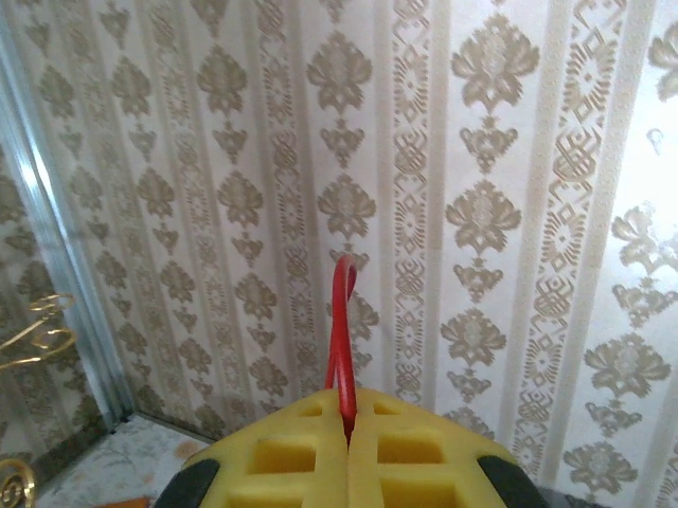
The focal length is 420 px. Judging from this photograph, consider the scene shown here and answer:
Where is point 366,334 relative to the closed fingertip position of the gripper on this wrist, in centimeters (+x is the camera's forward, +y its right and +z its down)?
(41.1, 2.8, 6.3)

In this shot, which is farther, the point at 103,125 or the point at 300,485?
the point at 103,125

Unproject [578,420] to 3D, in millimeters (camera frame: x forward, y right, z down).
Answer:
(430, 249, 176)

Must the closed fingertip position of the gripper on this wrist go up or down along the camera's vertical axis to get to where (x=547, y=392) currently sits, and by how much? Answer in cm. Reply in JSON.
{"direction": "down", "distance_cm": 11.1}

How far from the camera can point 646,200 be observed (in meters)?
0.331

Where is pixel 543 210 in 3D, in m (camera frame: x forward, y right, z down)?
(0.367, 0.180, -0.039)

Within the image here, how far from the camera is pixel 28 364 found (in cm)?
65.5

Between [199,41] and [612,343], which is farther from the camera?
[199,41]

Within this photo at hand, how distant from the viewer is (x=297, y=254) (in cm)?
50.2

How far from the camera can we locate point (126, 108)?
0.524 metres

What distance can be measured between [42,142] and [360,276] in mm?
521

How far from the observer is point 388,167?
412 mm

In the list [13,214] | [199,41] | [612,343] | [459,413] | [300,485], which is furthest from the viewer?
[13,214]

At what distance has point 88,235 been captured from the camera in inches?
26.02

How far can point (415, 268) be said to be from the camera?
0.442 metres

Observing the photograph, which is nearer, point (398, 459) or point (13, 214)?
point (398, 459)

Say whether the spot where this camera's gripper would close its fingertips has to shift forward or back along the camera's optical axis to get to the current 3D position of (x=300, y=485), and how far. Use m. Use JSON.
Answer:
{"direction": "back", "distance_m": 0.035}

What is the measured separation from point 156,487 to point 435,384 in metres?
0.465

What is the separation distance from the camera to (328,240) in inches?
18.69

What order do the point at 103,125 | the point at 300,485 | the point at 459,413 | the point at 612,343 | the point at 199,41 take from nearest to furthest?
the point at 300,485, the point at 612,343, the point at 199,41, the point at 459,413, the point at 103,125

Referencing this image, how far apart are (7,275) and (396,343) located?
23.01 inches

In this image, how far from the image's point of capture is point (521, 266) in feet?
1.294

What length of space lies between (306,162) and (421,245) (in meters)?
0.151

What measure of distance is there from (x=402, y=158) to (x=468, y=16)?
13.0 cm

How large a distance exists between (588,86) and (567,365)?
0.263 metres

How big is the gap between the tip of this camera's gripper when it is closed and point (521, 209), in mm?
333

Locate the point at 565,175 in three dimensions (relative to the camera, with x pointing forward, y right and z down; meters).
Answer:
(0.349, 0.190, -0.067)
